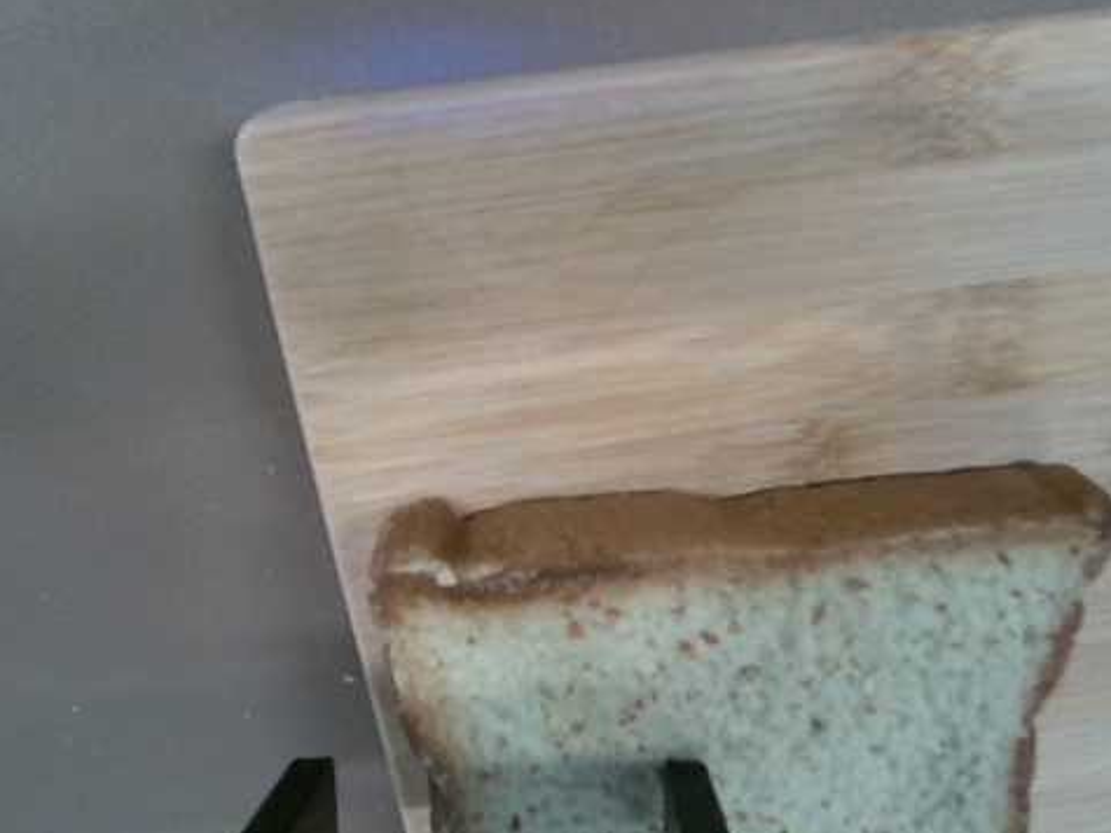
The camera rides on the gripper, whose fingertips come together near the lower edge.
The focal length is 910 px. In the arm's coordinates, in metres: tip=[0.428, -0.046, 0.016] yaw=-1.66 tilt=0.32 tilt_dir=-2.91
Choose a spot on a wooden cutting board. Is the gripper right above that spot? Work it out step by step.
Wooden cutting board: pixel (749, 263)
Going straight down, the gripper lands at: (505, 808)
Gap right in the image ≈ 0.040 m
Gap up in the image ≈ 0.095 m
Image right, in the arm's axes = (cos(yaw), sin(yaw)) = (cos(-1.66), sin(-1.66)) = (-0.089, -0.996)
Image up, in the arm's axes = (-sin(yaw), cos(yaw)) = (0.996, -0.089)
Move = gap right · image right + gap up · image up = 0.040 · (-0.089, -0.996) + 0.095 · (0.996, -0.089) = (0.091, -0.048) m
Target = tip + move = (0.428, -0.046) + (0.091, -0.048) = (0.519, -0.094) m
Length of the move = √(0.091² + (-0.048)²) = 0.103 m
Lined up (within 0.02 m)? 0.103 ≥ 0.02, so no
